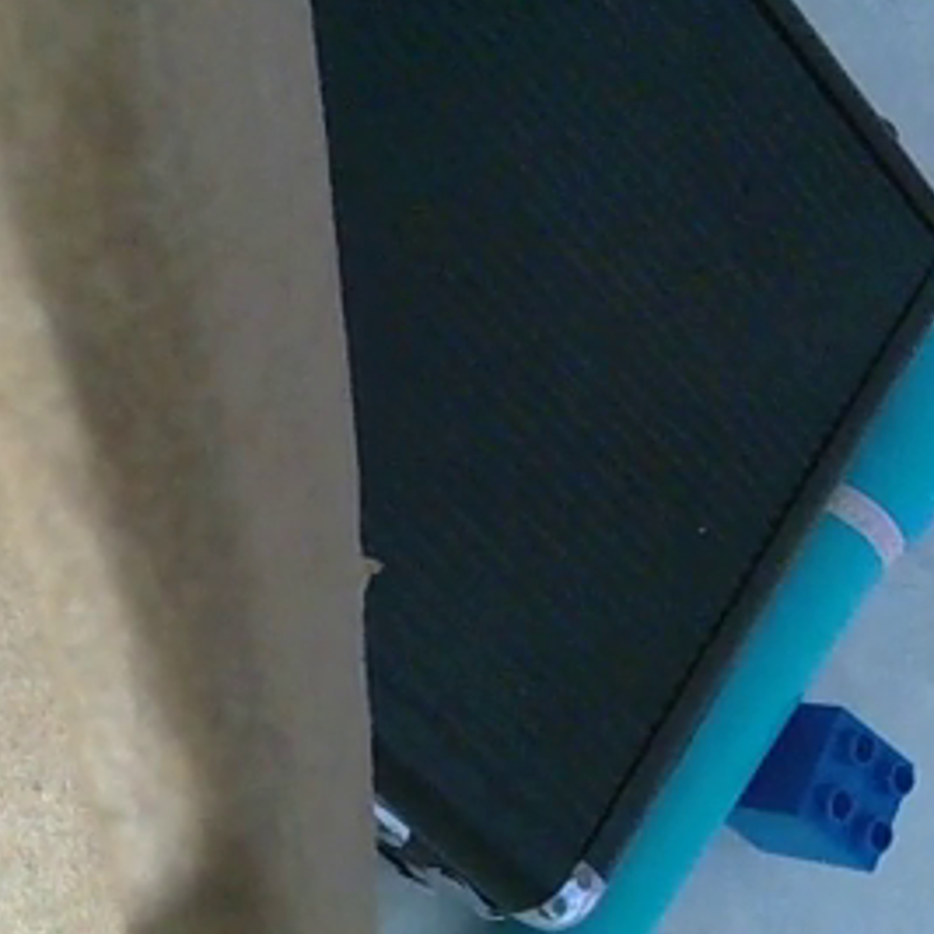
If the blue brick at pixel column 830, row 781 were slid sideways to the nearer side edge of the photo, which edge would it reach, left or right?

right

Would swinging the camera right bring the black case at pixel column 610, row 281 closer to the middle of the image?

yes

